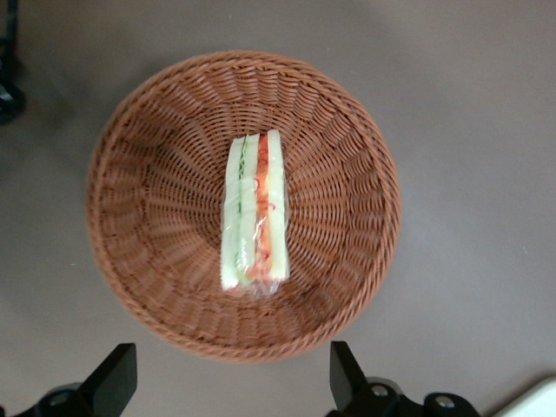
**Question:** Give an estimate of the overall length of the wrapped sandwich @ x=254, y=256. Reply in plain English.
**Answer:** The longest measurement of the wrapped sandwich @ x=254, y=256 is around 14.3 centimeters.

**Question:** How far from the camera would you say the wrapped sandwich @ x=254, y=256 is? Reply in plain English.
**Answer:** The distance between the camera and the wrapped sandwich @ x=254, y=256 comes out to 27.0 centimeters.

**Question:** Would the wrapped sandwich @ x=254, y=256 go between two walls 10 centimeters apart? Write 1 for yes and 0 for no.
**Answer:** 1

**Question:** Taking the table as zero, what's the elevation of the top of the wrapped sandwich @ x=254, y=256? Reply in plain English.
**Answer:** The top of the wrapped sandwich @ x=254, y=256 is 9.5 centimeters above the table.

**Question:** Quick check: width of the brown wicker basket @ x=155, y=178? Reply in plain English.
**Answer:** The brown wicker basket @ x=155, y=178 is roughly 27.9 centimeters across.

